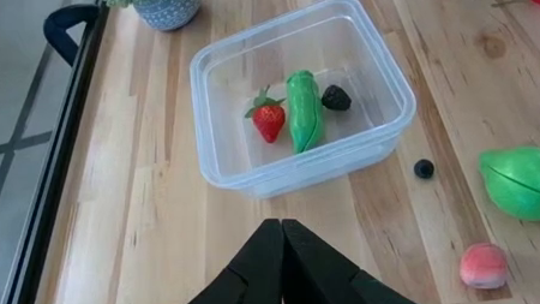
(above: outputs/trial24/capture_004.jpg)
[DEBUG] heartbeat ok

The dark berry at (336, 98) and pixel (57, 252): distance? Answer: approximately 31.6 cm
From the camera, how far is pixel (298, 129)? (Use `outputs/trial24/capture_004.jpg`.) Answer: approximately 35.0 cm
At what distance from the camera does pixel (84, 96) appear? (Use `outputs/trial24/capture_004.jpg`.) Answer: approximately 51.3 cm
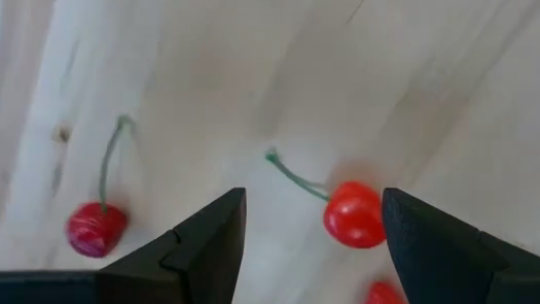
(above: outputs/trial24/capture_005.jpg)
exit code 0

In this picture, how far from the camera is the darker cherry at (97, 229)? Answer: approximately 14.4 cm
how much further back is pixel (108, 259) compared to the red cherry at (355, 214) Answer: approximately 5.0 cm
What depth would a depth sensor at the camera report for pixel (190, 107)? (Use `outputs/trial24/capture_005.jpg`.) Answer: approximately 13.4 cm
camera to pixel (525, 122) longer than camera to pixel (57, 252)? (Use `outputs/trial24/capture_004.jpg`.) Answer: no
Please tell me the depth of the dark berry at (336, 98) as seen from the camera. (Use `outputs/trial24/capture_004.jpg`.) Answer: approximately 36.6 cm
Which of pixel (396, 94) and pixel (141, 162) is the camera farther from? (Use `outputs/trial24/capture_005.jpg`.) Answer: pixel (141, 162)
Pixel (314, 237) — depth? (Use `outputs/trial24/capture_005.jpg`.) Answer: approximately 14.6 cm
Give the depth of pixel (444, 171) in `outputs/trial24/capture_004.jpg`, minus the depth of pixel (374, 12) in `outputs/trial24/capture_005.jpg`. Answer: 20.1 cm
